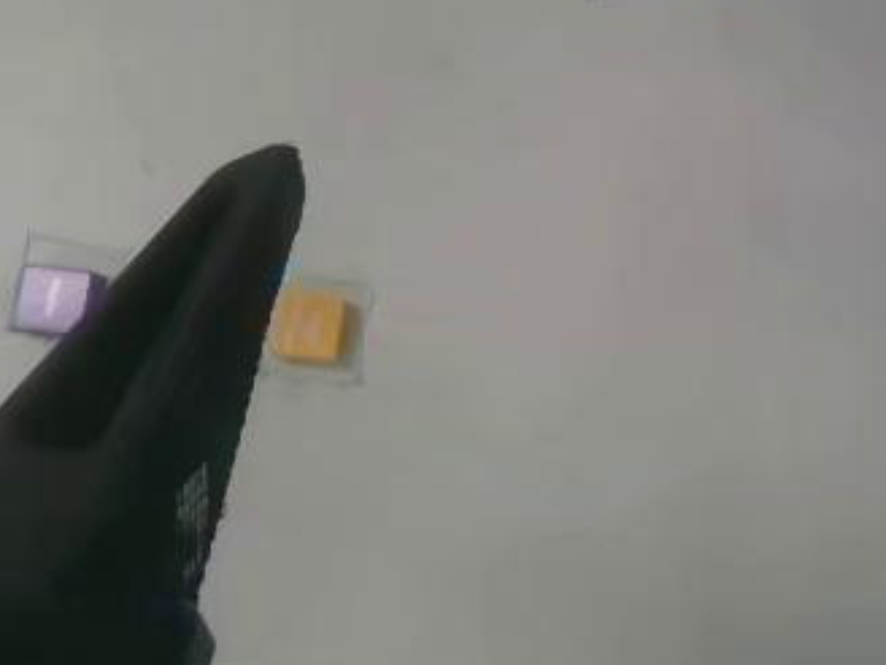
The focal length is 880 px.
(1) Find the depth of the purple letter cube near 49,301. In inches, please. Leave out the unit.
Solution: 15.0
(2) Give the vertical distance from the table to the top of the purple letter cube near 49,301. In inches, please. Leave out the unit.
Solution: 0.6
